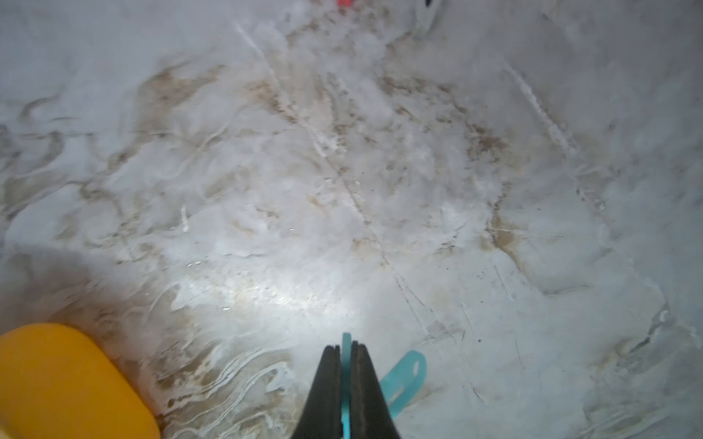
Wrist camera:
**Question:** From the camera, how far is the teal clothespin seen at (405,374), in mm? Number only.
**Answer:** 190

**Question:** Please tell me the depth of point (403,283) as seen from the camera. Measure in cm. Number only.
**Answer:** 17.5

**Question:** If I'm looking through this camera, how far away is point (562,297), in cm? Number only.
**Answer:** 17.4

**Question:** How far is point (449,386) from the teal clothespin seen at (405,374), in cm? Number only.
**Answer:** 3.6

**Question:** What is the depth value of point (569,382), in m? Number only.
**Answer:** 0.189

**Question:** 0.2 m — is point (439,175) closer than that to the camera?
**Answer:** yes

